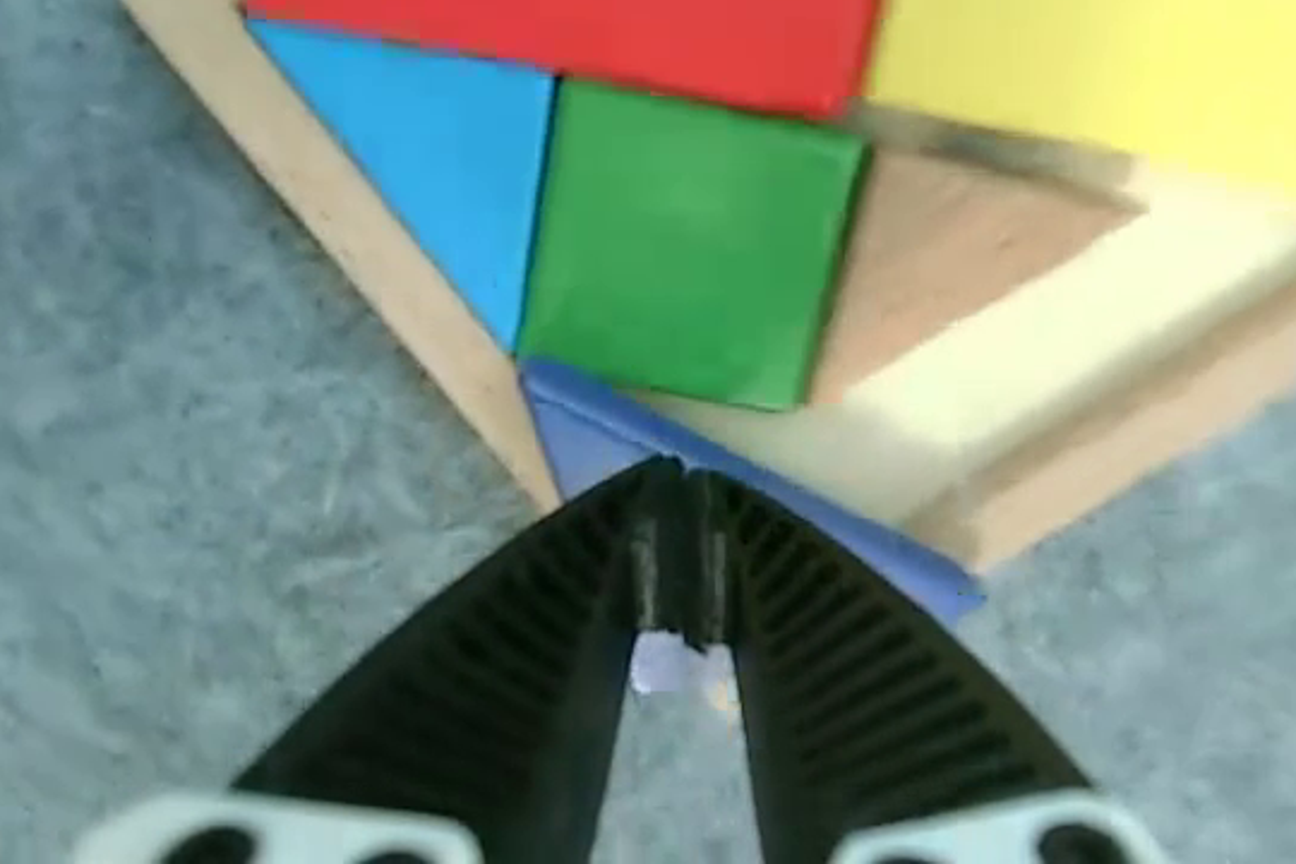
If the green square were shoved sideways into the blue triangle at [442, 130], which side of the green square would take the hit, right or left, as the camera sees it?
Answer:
left
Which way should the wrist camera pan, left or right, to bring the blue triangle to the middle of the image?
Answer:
left
